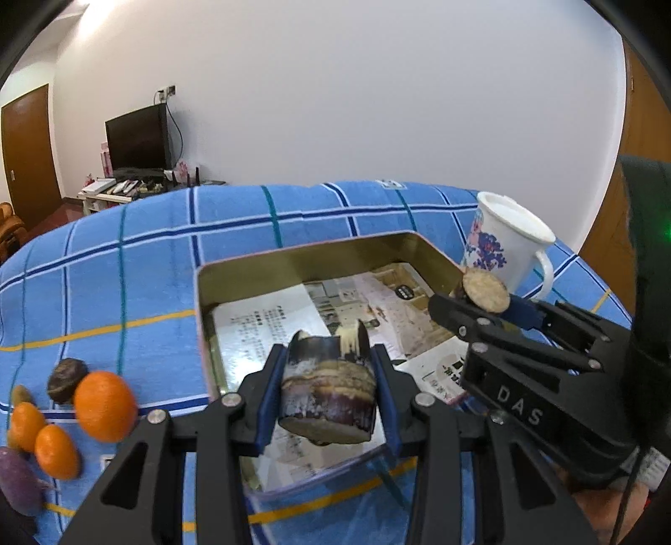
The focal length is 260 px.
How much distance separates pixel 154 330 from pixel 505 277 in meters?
0.32

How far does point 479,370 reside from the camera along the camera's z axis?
0.261 ft

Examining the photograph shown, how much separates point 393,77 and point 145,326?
1.16m

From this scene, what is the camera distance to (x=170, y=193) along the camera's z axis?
21.4 cm

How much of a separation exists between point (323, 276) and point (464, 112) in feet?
3.44

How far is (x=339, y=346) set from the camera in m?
0.09

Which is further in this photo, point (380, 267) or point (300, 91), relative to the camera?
point (300, 91)

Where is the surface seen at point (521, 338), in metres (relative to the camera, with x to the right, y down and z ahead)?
(0.082, 0.022, 0.085)

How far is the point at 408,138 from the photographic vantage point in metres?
0.93

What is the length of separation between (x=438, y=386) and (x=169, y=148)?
5.620ft

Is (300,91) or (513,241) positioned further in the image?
(300,91)

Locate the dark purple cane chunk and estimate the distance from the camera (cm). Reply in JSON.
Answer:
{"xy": [327, 390], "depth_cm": 8.0}

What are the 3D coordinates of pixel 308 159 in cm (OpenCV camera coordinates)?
(-9.5, -60.9, 112.3)

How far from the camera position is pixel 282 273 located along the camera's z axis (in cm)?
20.4

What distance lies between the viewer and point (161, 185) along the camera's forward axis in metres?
1.17

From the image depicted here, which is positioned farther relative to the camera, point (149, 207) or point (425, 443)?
point (149, 207)

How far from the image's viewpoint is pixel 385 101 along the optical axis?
0.85 m

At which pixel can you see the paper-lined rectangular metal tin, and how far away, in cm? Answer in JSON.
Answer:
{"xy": [235, 268], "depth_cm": 17.8}

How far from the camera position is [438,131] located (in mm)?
856
